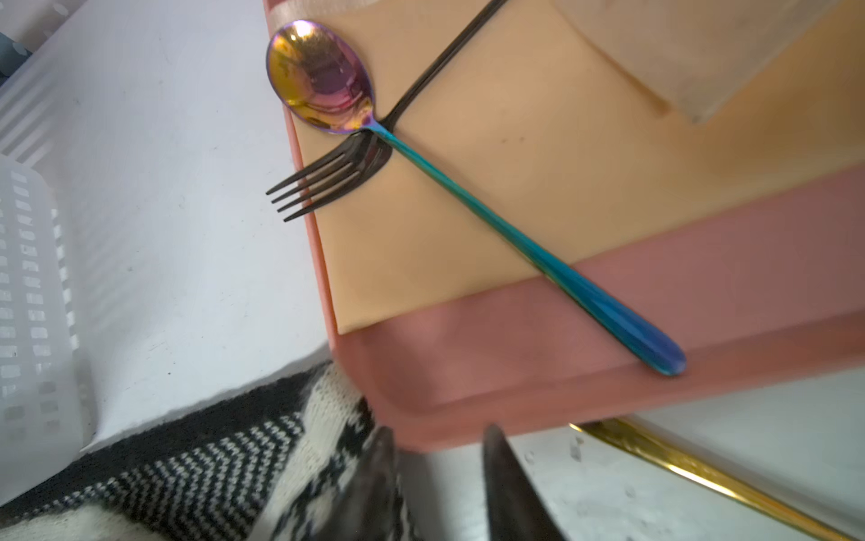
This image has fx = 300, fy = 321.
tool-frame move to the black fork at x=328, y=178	Left 5cm, then up 6cm, then forward 9cm
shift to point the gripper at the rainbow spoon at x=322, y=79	Left 5cm, then up 10cm
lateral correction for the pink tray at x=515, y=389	Right
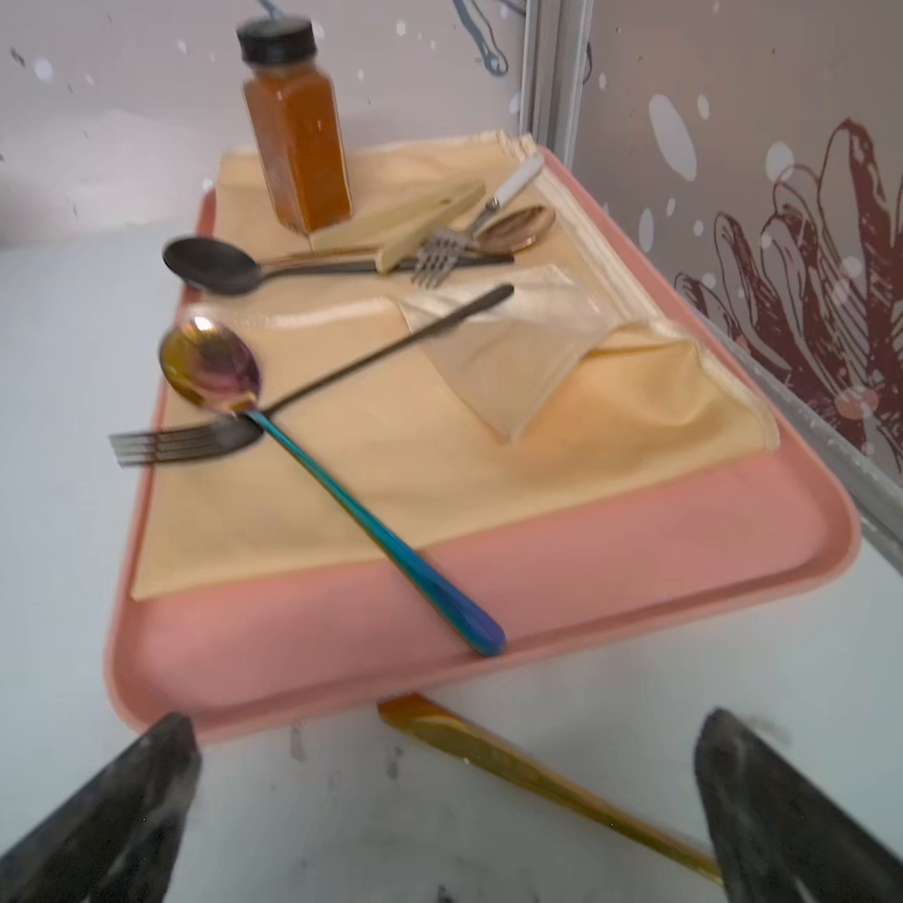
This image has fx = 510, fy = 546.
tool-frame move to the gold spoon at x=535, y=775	Right 3cm, then down 6cm, then forward 3cm
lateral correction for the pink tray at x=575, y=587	Right
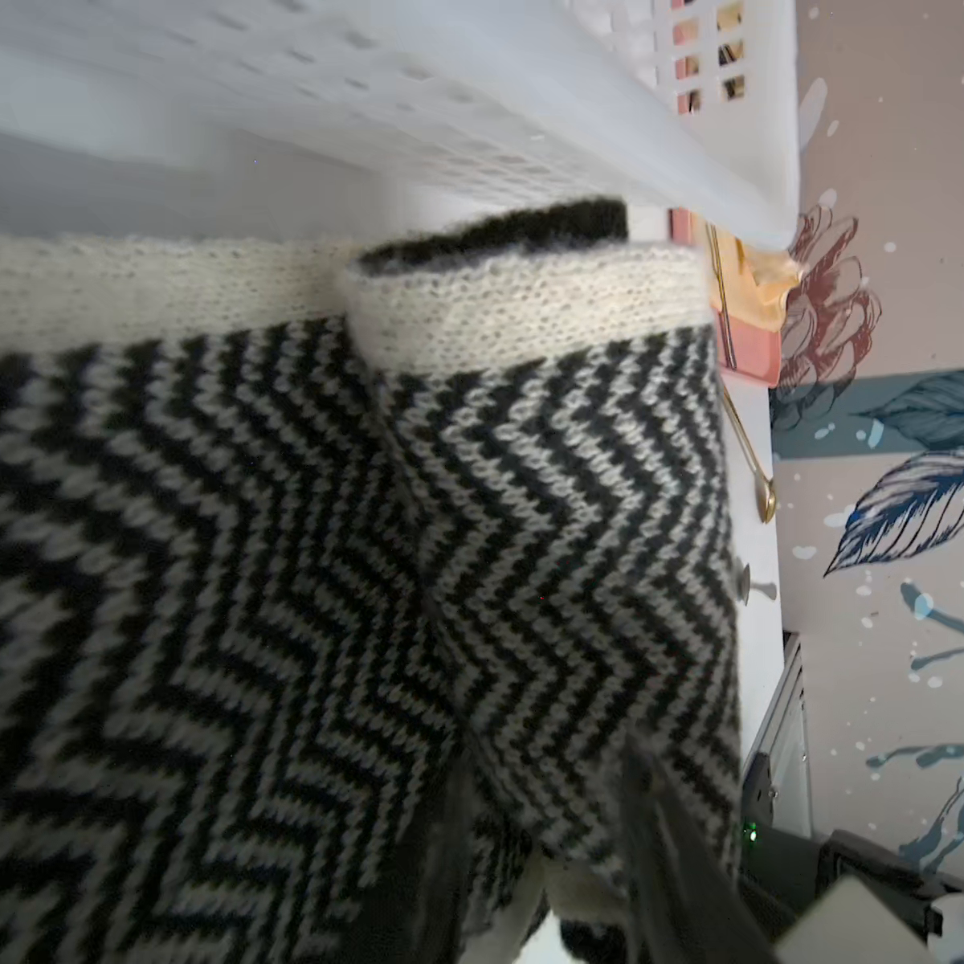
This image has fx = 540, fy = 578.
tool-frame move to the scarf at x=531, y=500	Left 0cm, then up 4cm, then forward 2cm
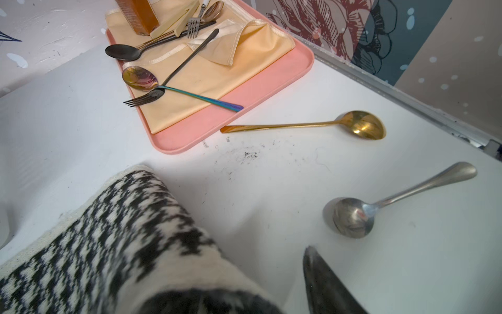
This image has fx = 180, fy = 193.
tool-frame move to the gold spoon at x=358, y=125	Right 13cm, then up 2cm, then forward 15cm
